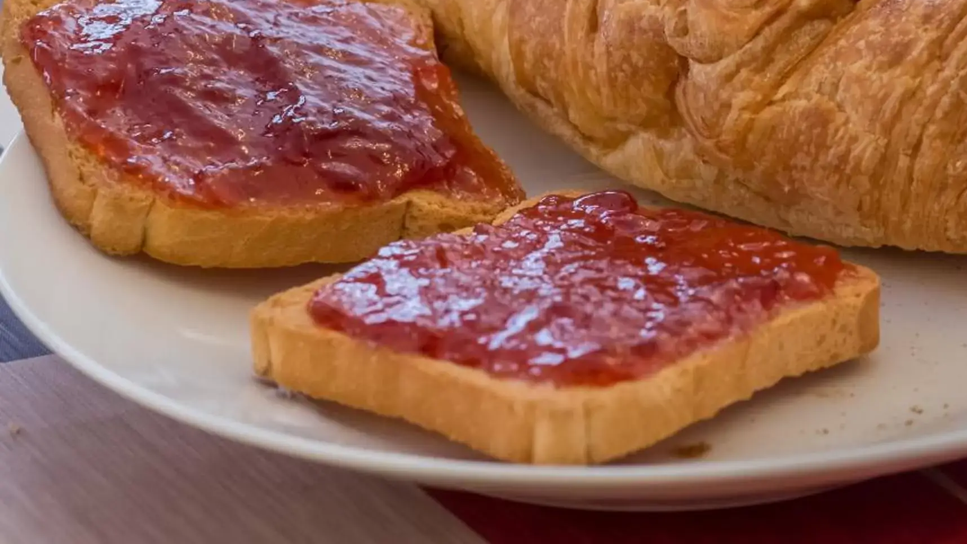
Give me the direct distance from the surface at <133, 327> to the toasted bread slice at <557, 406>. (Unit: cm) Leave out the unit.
7.8
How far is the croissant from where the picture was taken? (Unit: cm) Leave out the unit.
52.4
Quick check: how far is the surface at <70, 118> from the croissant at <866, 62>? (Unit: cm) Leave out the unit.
13.2
